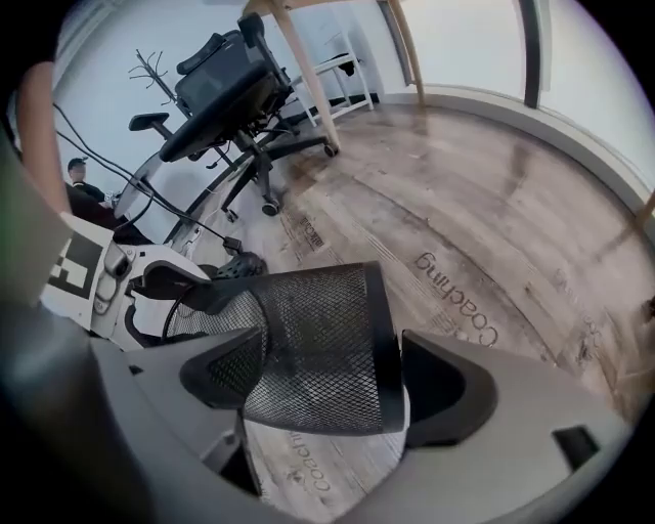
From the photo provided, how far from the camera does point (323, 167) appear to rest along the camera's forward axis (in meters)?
0.62

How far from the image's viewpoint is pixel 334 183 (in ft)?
1.72

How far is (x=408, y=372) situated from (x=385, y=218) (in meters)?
0.35

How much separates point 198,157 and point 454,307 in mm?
1057

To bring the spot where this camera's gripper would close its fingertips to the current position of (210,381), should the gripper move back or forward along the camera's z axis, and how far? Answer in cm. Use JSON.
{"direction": "back", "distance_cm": 6.9}

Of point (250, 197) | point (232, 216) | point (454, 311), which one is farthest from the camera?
point (250, 197)

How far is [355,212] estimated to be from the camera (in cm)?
41.1

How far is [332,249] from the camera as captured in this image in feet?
1.26

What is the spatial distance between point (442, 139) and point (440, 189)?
1.022ft

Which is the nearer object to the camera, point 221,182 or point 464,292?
point 464,292

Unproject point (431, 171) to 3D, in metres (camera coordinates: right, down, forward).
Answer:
(0.297, -0.255, 0.367)

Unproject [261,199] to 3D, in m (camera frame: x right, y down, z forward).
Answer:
(-0.350, -0.312, 0.739)

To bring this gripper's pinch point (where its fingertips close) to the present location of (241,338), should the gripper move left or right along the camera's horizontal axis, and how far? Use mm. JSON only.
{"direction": "left", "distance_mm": 34}

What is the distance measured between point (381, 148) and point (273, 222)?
0.52 metres

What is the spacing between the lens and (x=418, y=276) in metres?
0.27

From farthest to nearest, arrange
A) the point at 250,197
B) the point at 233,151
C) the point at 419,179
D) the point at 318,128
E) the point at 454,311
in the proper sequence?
1. the point at 233,151
2. the point at 318,128
3. the point at 250,197
4. the point at 419,179
5. the point at 454,311

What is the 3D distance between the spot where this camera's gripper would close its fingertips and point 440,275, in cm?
25.4

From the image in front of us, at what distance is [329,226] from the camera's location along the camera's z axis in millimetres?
426

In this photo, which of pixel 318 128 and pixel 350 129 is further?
pixel 318 128

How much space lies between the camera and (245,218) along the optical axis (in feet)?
2.35

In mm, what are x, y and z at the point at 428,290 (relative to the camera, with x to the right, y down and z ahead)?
(177, 55, 246)

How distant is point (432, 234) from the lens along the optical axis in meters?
0.29

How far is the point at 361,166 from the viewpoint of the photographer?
1.674 feet

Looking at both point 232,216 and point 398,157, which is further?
point 232,216

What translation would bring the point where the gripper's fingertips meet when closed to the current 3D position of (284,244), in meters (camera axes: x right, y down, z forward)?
(-0.135, -0.101, 0.370)

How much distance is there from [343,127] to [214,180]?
164.2cm

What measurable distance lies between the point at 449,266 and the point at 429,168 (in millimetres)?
320
